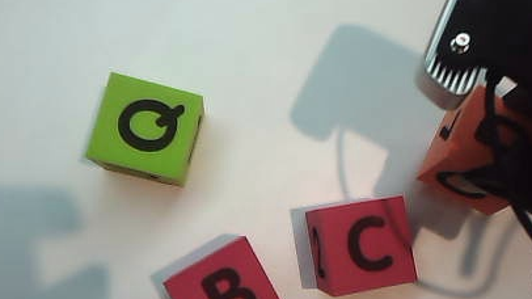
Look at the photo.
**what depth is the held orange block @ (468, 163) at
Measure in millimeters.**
323mm.

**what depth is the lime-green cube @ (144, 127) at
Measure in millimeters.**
328mm.

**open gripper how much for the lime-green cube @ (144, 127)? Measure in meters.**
0.055m.

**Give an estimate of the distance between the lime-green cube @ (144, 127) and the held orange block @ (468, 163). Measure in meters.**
0.178m.

